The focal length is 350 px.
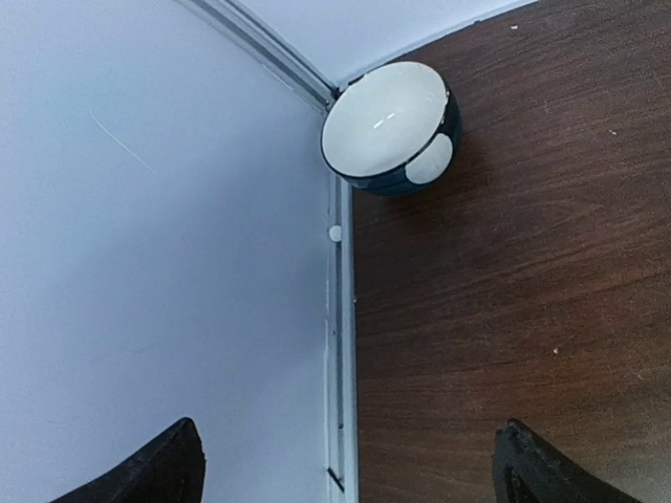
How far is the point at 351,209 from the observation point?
33.5 centimetres

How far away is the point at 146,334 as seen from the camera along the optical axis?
0.205 meters

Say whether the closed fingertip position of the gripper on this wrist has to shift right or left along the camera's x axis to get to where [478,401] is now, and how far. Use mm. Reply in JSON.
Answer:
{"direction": "right", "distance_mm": 88}

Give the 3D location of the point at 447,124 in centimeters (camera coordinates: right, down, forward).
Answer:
(6.9, -9.3, 22.0)

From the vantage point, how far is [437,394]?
0.229 m

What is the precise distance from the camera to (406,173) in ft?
0.768

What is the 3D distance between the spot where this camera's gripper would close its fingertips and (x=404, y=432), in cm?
16.3

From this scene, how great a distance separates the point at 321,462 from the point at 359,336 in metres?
0.137

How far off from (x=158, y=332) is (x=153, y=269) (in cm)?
4.3

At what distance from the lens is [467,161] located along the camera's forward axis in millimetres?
268

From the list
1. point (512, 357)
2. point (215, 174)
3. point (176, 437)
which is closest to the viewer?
point (176, 437)

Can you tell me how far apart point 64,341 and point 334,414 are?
0.716 ft

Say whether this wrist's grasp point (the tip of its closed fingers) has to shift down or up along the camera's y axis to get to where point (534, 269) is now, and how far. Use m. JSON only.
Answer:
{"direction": "up", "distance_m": 0.048}

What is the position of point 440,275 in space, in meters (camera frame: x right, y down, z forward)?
(0.071, 0.009, 0.256)

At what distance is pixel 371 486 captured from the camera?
9.21 inches

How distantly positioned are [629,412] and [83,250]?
347mm

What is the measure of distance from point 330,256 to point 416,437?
0.666 feet

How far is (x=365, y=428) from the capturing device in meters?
0.254

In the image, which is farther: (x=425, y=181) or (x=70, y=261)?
(x=425, y=181)

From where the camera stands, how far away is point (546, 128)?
0.232 m

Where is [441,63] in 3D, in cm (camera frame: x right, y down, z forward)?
(10.0, -20.5, 31.6)

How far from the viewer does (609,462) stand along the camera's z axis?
0.480ft

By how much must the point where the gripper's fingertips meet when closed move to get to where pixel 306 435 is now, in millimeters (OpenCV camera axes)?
(-36, 106, 205)

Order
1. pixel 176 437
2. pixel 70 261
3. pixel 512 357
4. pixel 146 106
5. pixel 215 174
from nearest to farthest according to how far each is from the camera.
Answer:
pixel 176 437, pixel 70 261, pixel 512 357, pixel 146 106, pixel 215 174

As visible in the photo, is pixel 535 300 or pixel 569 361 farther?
pixel 535 300

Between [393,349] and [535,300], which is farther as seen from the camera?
[393,349]

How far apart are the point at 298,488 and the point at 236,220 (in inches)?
9.70
